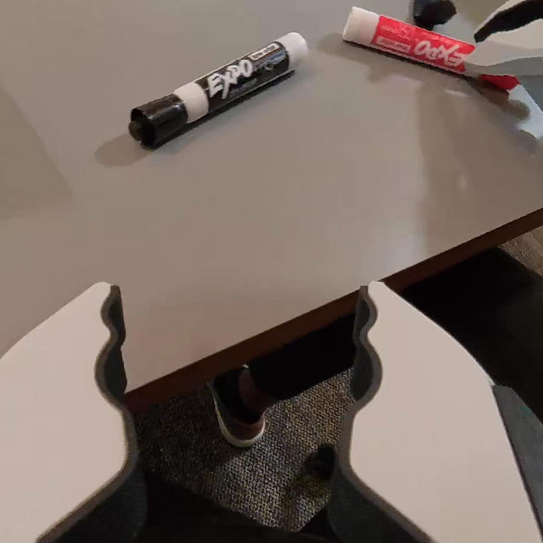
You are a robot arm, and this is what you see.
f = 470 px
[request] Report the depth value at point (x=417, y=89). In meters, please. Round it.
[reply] 0.32 m
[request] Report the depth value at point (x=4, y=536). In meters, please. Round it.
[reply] 0.06 m
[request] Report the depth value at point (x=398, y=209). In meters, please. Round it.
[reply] 0.25 m
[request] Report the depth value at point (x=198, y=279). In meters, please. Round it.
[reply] 0.20 m
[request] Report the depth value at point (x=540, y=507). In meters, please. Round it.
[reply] 0.07 m
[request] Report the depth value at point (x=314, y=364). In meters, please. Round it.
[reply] 0.46 m
